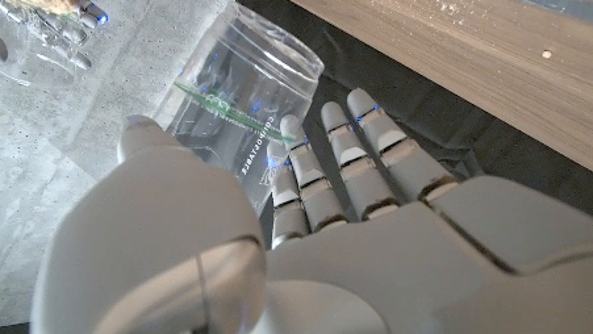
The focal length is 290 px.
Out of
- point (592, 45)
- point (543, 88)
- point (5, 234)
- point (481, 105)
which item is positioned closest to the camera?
point (592, 45)

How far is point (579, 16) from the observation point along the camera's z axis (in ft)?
0.642

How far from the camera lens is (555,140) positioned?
370mm

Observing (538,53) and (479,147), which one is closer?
(538,53)

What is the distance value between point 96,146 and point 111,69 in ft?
0.865

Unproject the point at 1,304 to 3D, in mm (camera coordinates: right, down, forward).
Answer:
(-1131, 483, 1097)

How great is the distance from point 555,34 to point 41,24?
1.702ft

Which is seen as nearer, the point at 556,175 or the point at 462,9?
the point at 462,9

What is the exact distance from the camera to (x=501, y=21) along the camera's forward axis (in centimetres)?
25.1

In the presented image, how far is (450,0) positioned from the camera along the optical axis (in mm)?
274

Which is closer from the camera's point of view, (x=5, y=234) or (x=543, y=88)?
(x=543, y=88)

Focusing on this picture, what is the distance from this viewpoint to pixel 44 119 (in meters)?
0.815

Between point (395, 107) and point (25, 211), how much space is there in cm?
117.6

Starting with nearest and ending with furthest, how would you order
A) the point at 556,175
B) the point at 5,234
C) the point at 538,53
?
the point at 538,53
the point at 556,175
the point at 5,234

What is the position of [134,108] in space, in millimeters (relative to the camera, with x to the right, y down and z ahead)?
(-547, -182, 955)

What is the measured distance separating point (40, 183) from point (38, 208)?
10.1 cm

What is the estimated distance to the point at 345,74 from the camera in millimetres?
608

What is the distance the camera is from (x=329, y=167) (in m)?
0.574

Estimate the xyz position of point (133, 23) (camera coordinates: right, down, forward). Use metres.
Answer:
(-0.471, -0.382, 0.806)

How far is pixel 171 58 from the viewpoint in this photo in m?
0.931

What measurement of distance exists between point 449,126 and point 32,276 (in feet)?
4.848

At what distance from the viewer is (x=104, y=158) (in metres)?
0.997

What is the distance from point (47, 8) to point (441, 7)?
0.430m
